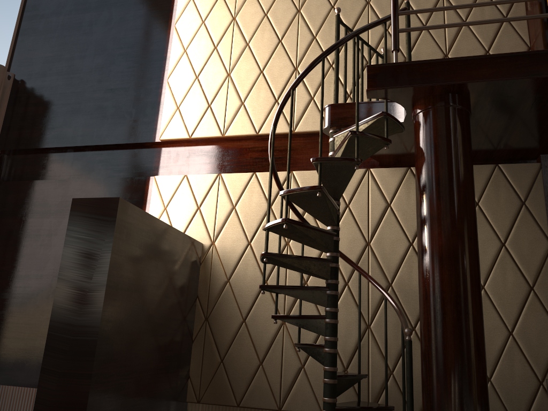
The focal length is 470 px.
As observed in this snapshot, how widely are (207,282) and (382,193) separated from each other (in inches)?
58.9

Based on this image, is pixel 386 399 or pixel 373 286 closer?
pixel 386 399

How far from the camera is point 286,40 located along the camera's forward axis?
4.15m

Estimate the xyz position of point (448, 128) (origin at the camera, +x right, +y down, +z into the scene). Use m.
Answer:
(0.95, -0.42, 2.59)

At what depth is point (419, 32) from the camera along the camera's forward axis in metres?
3.86

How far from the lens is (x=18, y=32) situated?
5023 mm

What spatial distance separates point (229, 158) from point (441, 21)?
2.06 m

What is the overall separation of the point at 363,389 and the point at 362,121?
5.81ft

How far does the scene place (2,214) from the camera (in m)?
4.37

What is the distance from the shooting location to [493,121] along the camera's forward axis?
292cm

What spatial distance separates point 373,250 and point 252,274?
0.92 m

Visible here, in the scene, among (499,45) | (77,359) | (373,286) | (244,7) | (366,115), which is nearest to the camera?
(77,359)

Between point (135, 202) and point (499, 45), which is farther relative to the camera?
point (135, 202)

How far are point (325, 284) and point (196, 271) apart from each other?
99cm

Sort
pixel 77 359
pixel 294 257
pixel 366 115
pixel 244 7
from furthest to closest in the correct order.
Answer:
pixel 244 7 > pixel 366 115 > pixel 294 257 > pixel 77 359

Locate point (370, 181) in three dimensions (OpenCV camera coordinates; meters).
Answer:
(0.73, -0.18, 3.59)

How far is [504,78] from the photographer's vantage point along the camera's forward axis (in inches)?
98.1

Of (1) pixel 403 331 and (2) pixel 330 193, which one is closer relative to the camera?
(1) pixel 403 331

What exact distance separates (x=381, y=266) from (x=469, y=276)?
3.47 feet

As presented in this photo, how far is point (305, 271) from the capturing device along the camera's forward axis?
2.86m

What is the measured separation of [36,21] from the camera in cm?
500

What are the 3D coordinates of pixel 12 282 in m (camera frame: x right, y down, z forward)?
(-2.28, 0.67, 4.13)

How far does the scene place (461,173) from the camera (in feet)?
8.27
